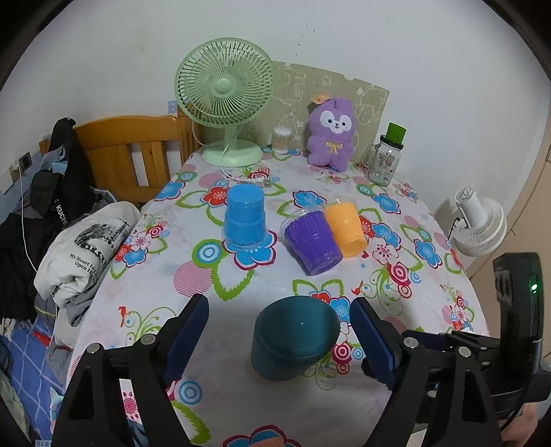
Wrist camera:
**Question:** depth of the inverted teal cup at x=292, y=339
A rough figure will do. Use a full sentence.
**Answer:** The estimated depth of the inverted teal cup at x=292, y=339 from the camera is 13 cm.

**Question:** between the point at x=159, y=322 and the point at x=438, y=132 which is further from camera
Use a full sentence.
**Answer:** In terms of distance to the camera, between the point at x=159, y=322 and the point at x=438, y=132 the larger belongs to the point at x=438, y=132.

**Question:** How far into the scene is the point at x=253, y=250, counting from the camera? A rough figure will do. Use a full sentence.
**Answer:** The camera sees the point at x=253, y=250 at a depth of 33 cm.

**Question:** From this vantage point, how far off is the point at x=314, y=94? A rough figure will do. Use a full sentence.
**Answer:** The distance between the camera and the point at x=314, y=94 comes out to 52 cm.

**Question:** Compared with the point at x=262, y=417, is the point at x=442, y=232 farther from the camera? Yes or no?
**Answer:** yes

